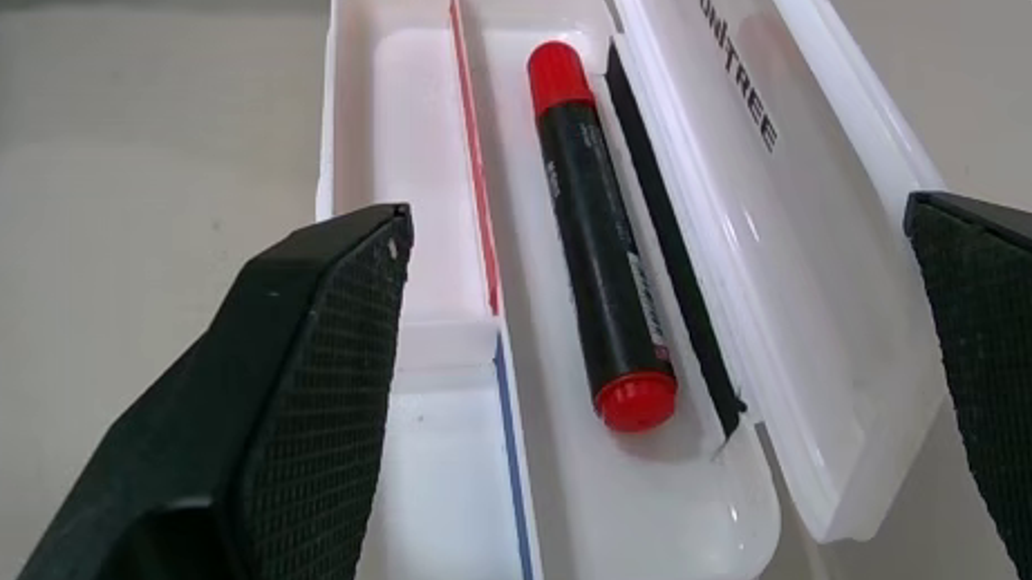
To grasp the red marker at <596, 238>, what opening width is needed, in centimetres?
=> 1.7 cm
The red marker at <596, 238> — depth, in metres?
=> 0.214 m
